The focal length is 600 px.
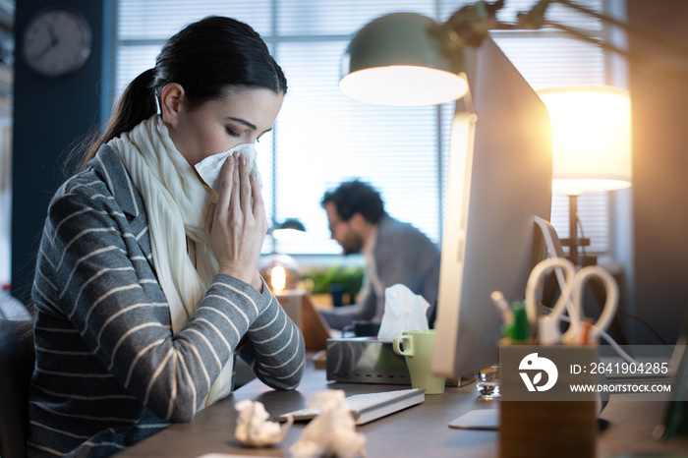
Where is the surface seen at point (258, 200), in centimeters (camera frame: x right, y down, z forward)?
(-16, -6, 114)

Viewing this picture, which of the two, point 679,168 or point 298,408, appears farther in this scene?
point 679,168

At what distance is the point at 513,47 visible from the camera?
4125 millimetres

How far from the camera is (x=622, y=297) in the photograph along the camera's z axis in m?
3.55

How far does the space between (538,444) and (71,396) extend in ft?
2.47

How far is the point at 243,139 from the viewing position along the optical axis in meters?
1.17

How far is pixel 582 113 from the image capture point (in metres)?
1.40

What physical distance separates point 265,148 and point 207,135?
10.4ft

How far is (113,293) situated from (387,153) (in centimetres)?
348

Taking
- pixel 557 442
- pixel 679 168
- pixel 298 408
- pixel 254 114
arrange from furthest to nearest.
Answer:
pixel 679 168 → pixel 254 114 → pixel 298 408 → pixel 557 442

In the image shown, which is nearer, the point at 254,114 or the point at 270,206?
the point at 254,114

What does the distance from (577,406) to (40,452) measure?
83 cm

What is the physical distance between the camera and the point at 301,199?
168 inches

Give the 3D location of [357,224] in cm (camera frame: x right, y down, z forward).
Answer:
(8, -3, 347)

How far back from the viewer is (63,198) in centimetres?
94

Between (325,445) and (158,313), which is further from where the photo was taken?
(158,313)

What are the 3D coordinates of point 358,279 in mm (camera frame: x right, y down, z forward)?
(101, 358, 4230)

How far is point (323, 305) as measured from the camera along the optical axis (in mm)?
4090

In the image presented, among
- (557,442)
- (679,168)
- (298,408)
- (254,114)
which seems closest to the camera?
(557,442)

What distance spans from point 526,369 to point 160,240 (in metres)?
0.68

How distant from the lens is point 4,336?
36.3 inches

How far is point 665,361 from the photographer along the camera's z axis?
52.2 inches

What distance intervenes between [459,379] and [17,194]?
11.2ft
